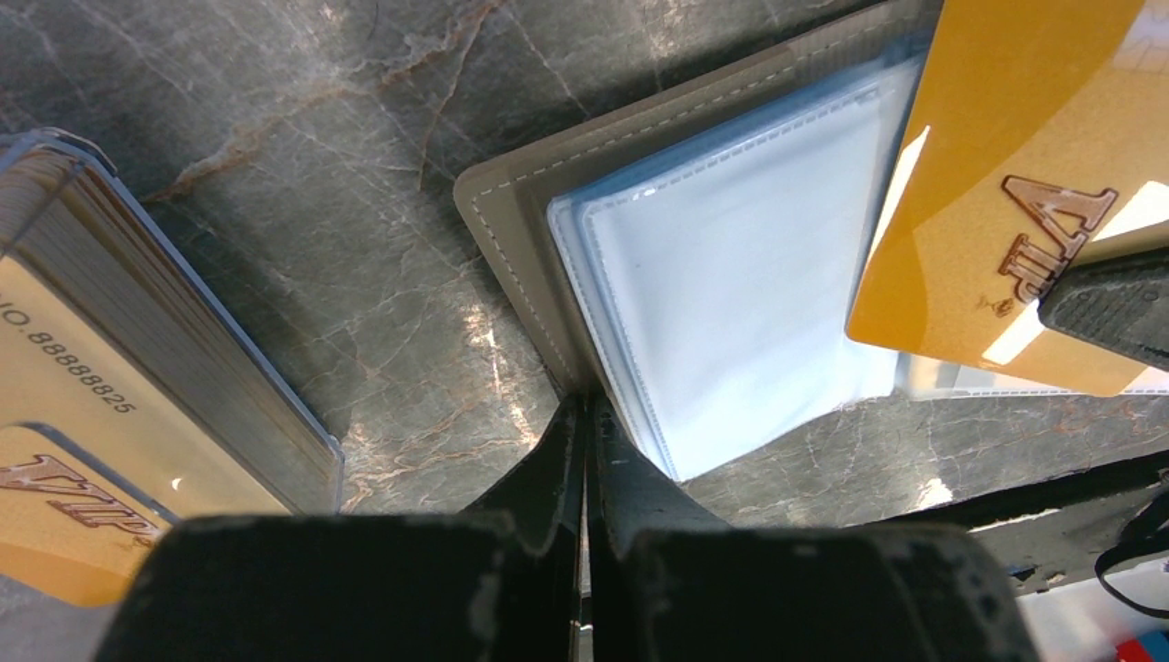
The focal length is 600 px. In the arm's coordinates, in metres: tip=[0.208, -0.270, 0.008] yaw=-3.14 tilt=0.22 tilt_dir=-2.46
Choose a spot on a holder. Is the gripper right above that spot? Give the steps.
Holder: pixel (83, 414)
Going straight down, the gripper lands at: (584, 398)
Offset right in the image ≈ -0.081 m
Offset up in the image ≈ 0.045 m (measured parallel to the ground, though from here the point appears below the landing spot)
Image right, in the arm's axes = (cos(yaw), sin(yaw)) = (cos(-3.14), sin(-3.14)) = (-1.000, -0.002)
Image up, in the arm's axes = (-sin(yaw), cos(yaw)) = (0.002, -1.000)
Move = offset right · image right + offset up · image up = -0.081 · (-1.000, -0.002) + 0.045 · (0.002, -1.000) = (0.081, -0.045) m
Goal = tip + move = (0.208, -0.270) + (0.081, -0.045) = (0.289, -0.315) m
Distance to move = √(0.081² + (-0.045)²) = 0.093 m
Lined up (within 0.02 m)? 0.093 ≥ 0.02, so no
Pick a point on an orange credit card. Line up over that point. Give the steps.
Orange credit card: pixel (1013, 179)
Going straight down, the gripper lands at: (584, 398)
Offset right in the image ≈ 0.069 m
Offset up in the image ≈ 0.067 m
Image right, in the arm's axes = (cos(yaw), sin(yaw)) = (cos(-3.14), sin(-3.14)) = (-1.000, -0.002)
Image up, in the arm's axes = (-sin(yaw), cos(yaw)) = (0.002, -1.000)
Move = offset right · image right + offset up · image up = 0.069 · (-1.000, -0.002) + 0.067 · (0.002, -1.000) = (-0.069, -0.067) m
Goal = tip + move = (0.208, -0.270) + (-0.069, -0.067) = (0.139, -0.337) m
Distance to move = √((-0.069)² + (-0.067)²) = 0.096 m
Lined up to begin with (within 0.02 m)? 0.096 ≥ 0.02, so no
